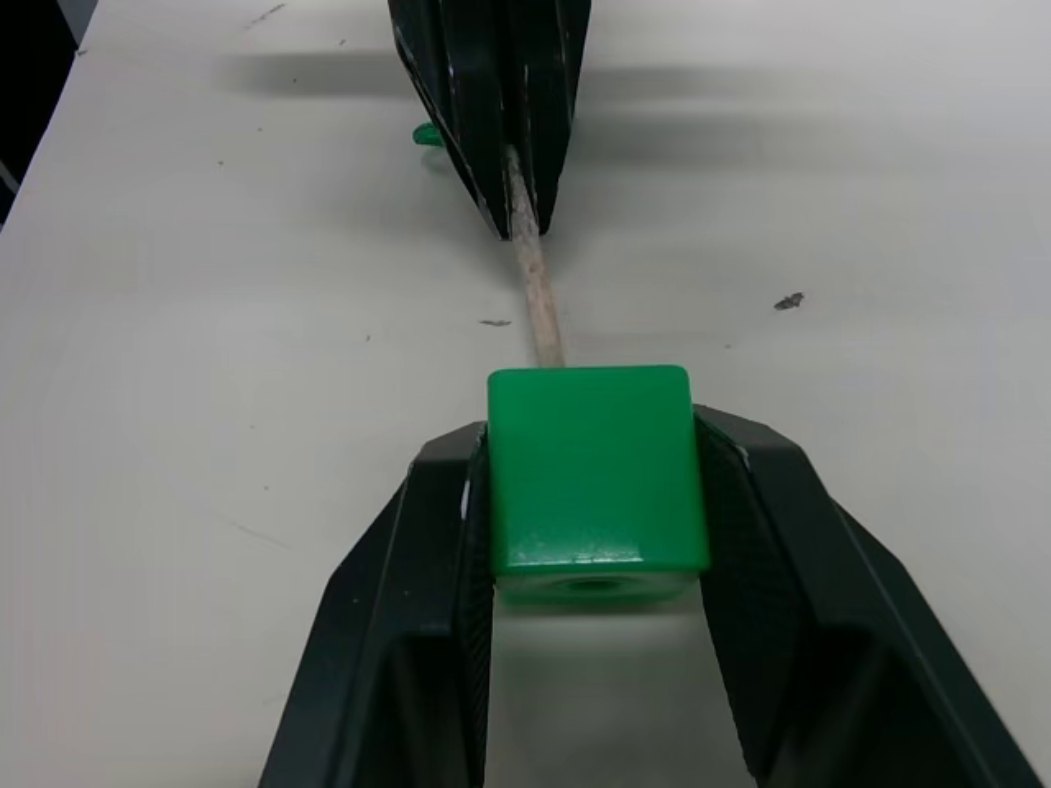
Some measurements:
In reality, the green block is 27 mm wide.
